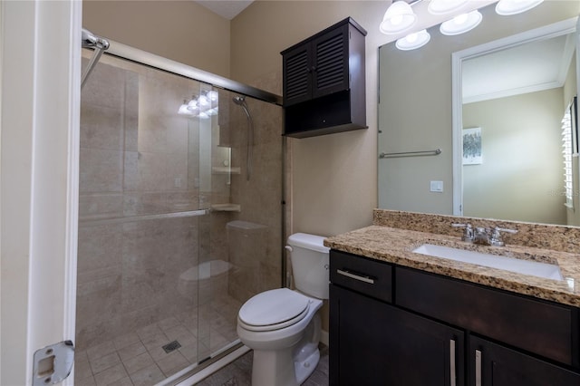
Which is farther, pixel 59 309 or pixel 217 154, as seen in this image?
pixel 217 154

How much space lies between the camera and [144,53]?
1.35 m

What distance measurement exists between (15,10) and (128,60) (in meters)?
1.18

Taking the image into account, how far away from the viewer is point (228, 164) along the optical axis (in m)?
2.23

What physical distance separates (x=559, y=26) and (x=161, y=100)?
7.87ft

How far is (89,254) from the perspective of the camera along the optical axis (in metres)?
1.82

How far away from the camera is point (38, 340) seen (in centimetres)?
34

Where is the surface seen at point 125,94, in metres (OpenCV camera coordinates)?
(-1.23, -0.74, 1.94)

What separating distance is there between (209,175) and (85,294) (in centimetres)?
120

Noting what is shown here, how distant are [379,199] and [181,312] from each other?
1808 millimetres

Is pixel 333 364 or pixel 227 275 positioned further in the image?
pixel 227 275

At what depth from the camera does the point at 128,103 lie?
196cm

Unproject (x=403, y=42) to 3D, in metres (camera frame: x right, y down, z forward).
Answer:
(0.65, -0.86, 1.47)

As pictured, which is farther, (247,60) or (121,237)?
(247,60)

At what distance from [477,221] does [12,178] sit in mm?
1529

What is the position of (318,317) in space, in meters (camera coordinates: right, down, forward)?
(0.19, 0.84, 1.73)

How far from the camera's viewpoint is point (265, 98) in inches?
77.1

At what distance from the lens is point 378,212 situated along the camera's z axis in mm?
1538

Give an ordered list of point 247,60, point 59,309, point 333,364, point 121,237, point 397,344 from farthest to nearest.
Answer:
point 247,60 → point 121,237 → point 333,364 → point 397,344 → point 59,309

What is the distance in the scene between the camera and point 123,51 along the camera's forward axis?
4.20 feet

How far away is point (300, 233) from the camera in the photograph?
1.92 metres

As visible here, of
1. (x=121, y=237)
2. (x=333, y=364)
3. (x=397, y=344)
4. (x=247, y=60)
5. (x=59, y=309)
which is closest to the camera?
(x=59, y=309)

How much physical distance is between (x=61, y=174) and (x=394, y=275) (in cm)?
99
